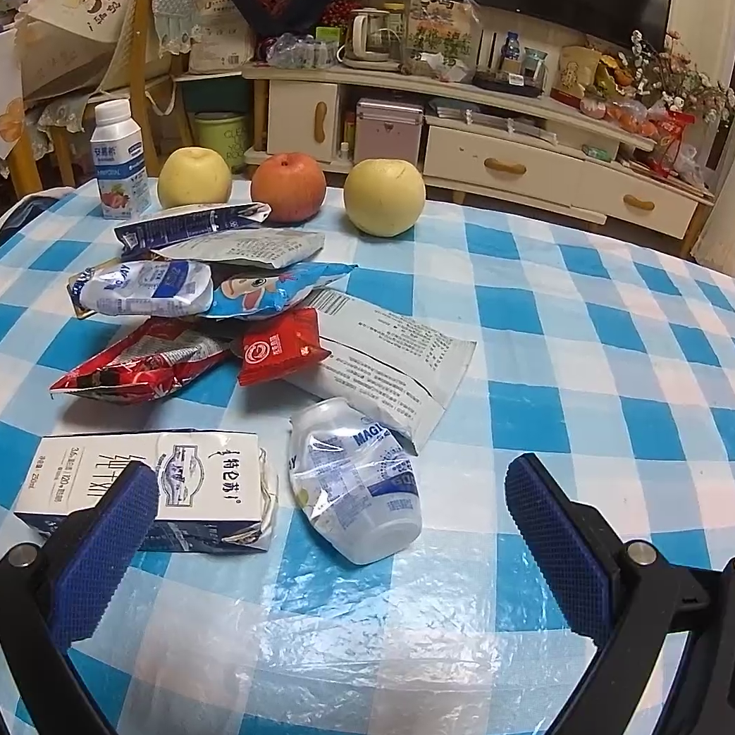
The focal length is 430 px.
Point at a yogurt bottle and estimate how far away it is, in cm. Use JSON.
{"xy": [350, 471], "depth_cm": 21.4}
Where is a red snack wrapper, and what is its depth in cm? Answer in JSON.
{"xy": [280, 347], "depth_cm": 24.2}
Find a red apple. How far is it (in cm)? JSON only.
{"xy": [287, 181], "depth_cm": 39.2}
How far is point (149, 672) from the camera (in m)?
0.144
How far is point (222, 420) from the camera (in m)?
0.255
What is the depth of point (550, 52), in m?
1.195
